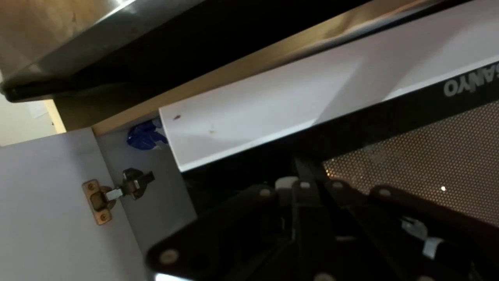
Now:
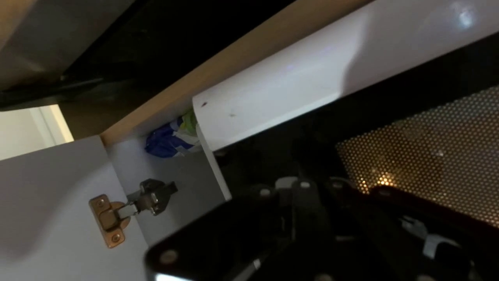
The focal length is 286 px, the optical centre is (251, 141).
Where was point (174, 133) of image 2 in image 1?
[157, 129]
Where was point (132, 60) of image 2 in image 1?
[130, 66]
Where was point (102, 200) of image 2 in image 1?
[93, 183]
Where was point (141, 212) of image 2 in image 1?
[125, 196]
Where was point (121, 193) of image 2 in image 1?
[108, 179]
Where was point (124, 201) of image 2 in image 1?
[111, 186]
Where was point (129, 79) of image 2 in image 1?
[123, 81]
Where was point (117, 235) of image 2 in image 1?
[105, 214]
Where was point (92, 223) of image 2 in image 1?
[85, 203]
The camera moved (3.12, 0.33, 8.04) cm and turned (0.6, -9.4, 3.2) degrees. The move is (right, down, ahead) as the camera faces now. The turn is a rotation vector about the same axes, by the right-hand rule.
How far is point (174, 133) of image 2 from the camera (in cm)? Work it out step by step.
Same point in image 1: (157, 129)
Lens distortion: small
With the camera's turn undone = (157, 129) rotated by (-0.6, 9.4, -3.2) degrees = (206, 136)
Shift in x = 206 - 174 = 32 px
Pixels from centre = 206 - 251 = -45 px
Depth = (focal length × move right - pixels from centre × move ahead) / shift = (286 × 3.12 - (-45) × 8.04) / 32 = (892.32 - (-361.8)) / 32 = 1254.12 / 32 = 39.2 cm
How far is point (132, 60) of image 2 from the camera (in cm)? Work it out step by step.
Same point in image 1: (130, 66)
Lens distortion: small
With the camera's turn undone = (130, 66) rotated by (-0.6, 9.4, -3.2) degrees = (179, 78)
Shift in x = 179 - 132 = 47 px
Pixels from centre = 179 - 251 = -72 px
Depth = (focal length × move right - pixels from centre × move ahead) / shift = (286 × 3.12 - (-72) × 8.04) / 47 = (892.32 - (-578.88)) / 47 = 1471.2 / 47 = 31.3 cm
